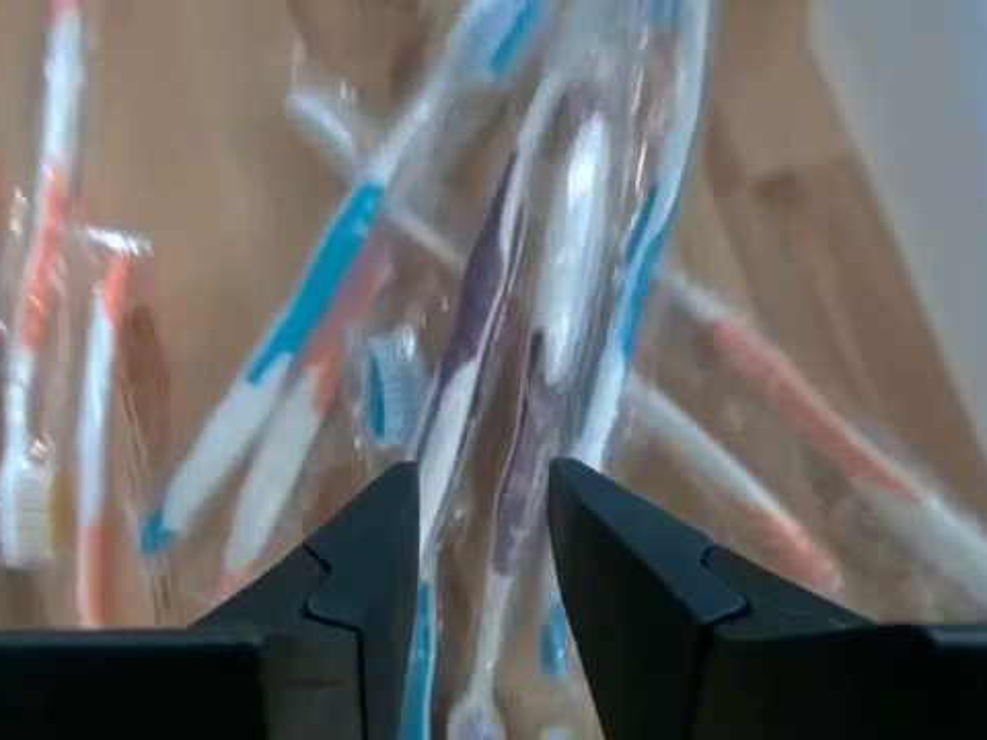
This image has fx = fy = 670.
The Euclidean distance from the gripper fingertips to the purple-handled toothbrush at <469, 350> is 5 centimeters.
